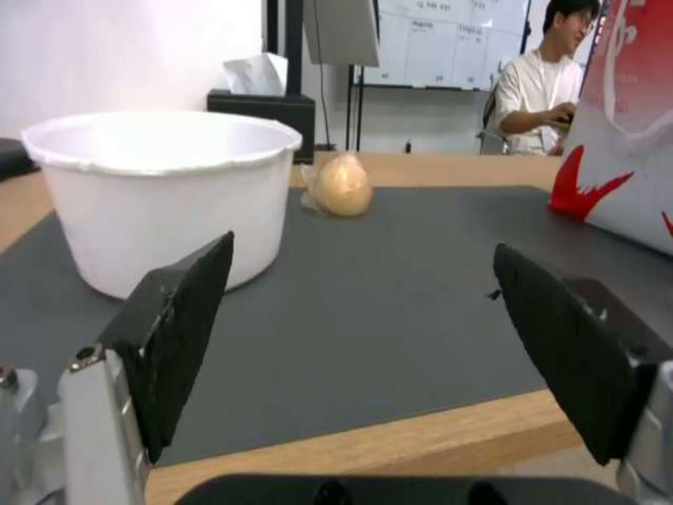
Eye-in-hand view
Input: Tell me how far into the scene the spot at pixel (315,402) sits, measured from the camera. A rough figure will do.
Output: 22 centimeters
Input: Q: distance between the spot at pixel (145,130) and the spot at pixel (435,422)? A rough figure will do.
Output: 39 centimeters
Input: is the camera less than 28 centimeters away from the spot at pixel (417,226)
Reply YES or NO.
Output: NO
